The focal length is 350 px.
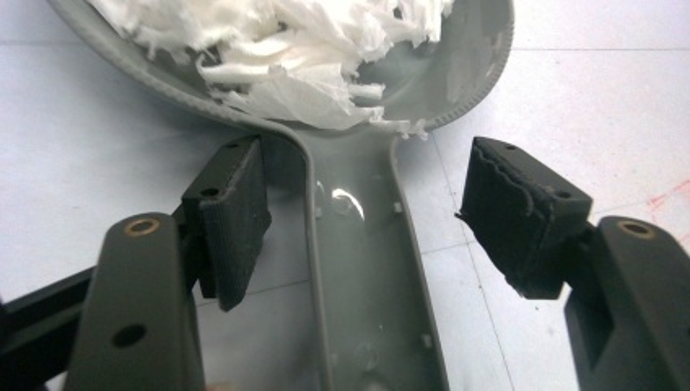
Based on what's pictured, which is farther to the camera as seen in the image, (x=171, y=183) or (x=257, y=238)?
(x=171, y=183)

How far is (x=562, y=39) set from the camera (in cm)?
20.1

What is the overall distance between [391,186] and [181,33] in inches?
2.71

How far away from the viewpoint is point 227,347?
4.13 inches

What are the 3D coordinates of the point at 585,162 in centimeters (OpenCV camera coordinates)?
(11.9, -1.7, 17.5)

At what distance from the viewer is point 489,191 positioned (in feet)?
0.309

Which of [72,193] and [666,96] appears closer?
[72,193]

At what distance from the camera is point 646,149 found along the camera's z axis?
19.2 centimetres

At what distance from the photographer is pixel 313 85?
0.093 m

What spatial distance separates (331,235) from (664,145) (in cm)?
21.7

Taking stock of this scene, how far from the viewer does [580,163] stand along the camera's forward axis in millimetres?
173

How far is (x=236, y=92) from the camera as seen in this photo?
0.097m

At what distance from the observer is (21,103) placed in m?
0.110

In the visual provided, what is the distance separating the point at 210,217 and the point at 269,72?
0.147 ft

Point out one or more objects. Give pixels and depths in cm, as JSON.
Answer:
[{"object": "shredded paper", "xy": [285, 49], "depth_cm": 9.8}]

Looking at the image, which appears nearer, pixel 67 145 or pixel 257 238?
pixel 257 238

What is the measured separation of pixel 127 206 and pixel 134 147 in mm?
20

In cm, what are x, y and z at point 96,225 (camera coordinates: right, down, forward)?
(-7.5, 0.9, 10.6)
